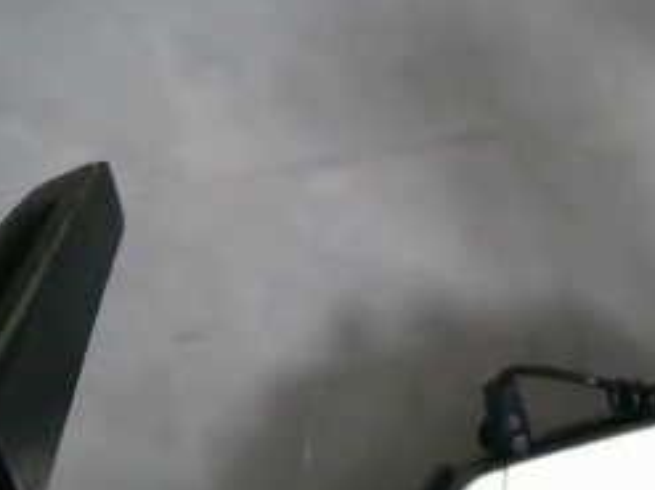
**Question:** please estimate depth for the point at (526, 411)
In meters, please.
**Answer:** 0.572 meters.

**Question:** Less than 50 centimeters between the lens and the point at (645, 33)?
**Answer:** No.

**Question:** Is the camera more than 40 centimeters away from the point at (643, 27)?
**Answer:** Yes.

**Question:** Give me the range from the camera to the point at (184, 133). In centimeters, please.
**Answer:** 81.3 centimeters.

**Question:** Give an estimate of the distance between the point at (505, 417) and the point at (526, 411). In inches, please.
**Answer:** 0.6 inches.

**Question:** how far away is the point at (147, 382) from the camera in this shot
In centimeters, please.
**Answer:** 77.6 centimeters.

